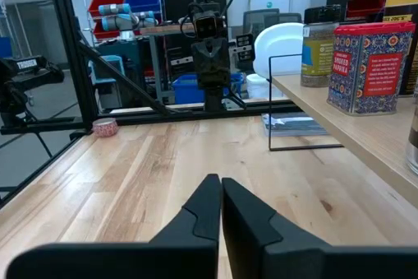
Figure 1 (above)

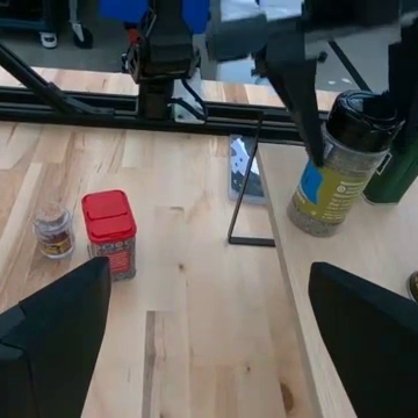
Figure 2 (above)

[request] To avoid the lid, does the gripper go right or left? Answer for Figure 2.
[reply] Right.
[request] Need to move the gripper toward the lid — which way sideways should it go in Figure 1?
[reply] Right.
